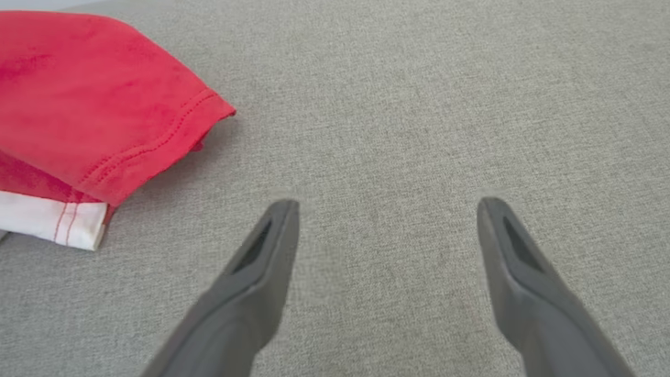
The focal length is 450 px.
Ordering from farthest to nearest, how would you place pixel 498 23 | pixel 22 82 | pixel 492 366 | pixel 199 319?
pixel 498 23, pixel 22 82, pixel 492 366, pixel 199 319

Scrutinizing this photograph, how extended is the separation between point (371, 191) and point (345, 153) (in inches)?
1.10

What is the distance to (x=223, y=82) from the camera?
0.288 m

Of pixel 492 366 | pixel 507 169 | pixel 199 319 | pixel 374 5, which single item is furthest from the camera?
pixel 374 5

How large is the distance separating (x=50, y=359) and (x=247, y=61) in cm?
19.0

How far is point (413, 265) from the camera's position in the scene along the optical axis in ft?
0.651

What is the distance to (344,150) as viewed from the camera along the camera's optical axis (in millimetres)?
238

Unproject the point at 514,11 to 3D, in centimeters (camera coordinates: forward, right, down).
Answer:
(29.9, 12.7, -12.6)

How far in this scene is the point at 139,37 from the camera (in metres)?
0.253

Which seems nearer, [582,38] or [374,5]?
[582,38]

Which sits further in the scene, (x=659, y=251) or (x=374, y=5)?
(x=374, y=5)

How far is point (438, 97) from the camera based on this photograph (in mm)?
253

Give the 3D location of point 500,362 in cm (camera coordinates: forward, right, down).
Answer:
(17.3, 6.5, 6.9)

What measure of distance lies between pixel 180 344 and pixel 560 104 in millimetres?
233

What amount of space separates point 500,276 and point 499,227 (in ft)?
0.039

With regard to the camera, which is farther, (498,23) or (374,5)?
(374,5)

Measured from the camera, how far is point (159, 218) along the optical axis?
9.13 inches

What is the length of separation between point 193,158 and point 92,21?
98mm

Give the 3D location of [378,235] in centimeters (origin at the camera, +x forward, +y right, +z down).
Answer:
(20.9, 2.0, 2.1)

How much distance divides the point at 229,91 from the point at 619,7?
0.277 metres

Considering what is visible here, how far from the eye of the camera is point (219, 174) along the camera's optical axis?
24.2 cm

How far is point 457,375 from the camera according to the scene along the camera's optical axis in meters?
0.175

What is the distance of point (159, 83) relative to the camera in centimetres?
23.8
